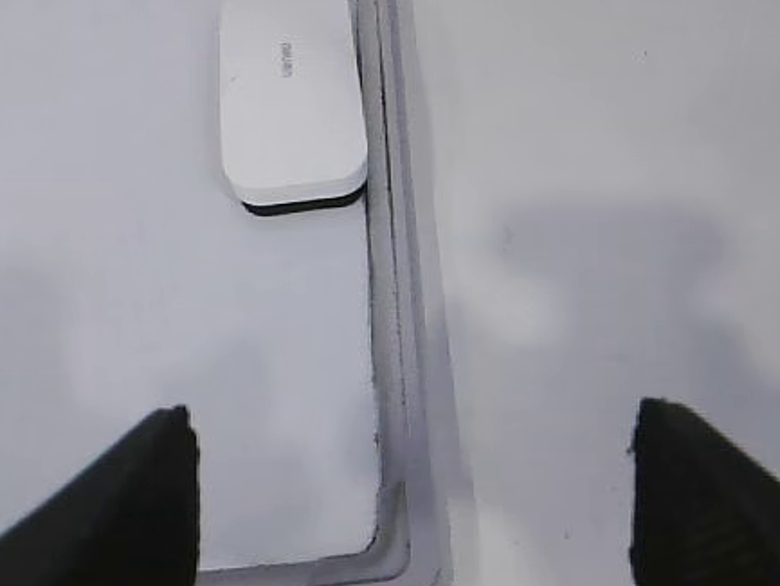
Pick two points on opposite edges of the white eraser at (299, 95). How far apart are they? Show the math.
True size ≈ 6.2 cm
Edge pixels: (221, 104), (359, 89)
Size in pixels = √((359 - 221)² + (104 - 89)²) = 139 px
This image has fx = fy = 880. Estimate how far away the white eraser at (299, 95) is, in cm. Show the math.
Distance from the camera = focal length × true size / size in pixels = 880 × 6.2 / 139 = 39.3 cm
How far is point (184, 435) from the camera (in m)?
0.11
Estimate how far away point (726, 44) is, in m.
0.47
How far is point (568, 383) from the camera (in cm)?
34.7
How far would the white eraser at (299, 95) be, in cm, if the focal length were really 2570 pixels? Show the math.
Distance from the camera = focal length × true size / size in pixels = 2570 × 6.2 / 139 = 114.6 cm
